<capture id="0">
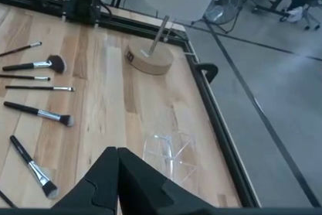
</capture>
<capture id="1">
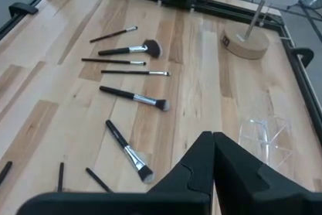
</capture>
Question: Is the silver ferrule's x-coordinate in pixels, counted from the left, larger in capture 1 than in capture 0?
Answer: Yes.

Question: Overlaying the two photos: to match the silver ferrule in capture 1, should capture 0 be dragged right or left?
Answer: Right.

